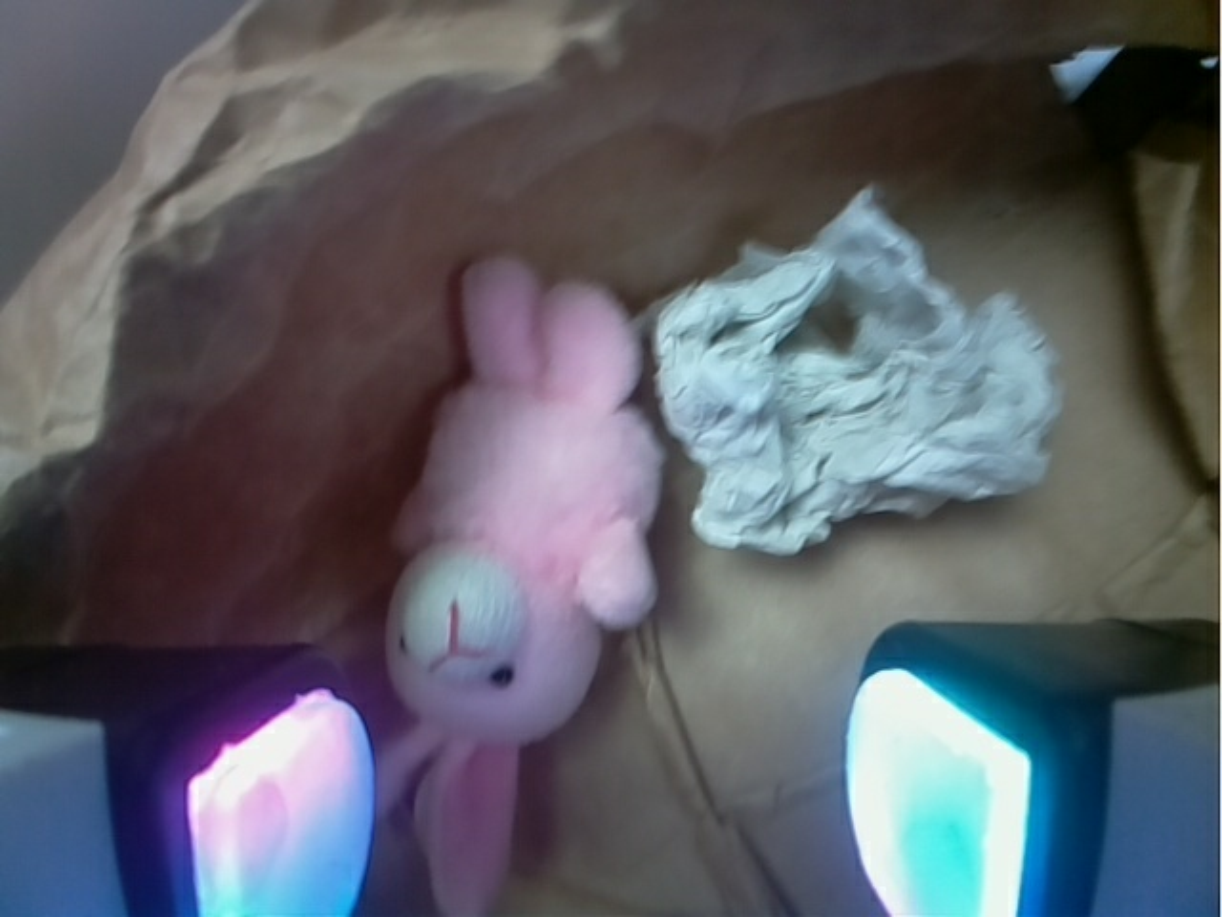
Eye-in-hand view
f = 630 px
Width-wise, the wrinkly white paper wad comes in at 5cm.
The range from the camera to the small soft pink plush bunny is 9cm.
